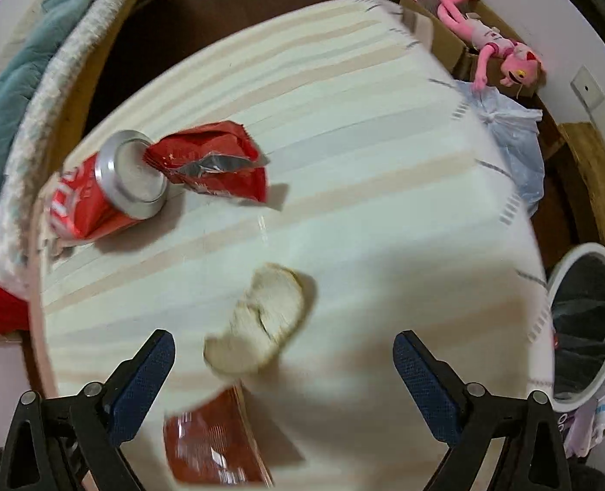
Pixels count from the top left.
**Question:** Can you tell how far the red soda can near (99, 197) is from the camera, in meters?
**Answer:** 0.13 meters

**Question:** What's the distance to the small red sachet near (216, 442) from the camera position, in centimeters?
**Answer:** 11 centimeters

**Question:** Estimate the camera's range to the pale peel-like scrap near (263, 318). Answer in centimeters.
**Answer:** 14 centimeters

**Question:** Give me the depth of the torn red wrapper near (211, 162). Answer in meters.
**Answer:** 0.13 meters

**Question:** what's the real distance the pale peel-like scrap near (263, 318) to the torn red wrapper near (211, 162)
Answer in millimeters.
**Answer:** 88 millimeters

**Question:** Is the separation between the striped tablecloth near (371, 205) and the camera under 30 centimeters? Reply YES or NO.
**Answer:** YES

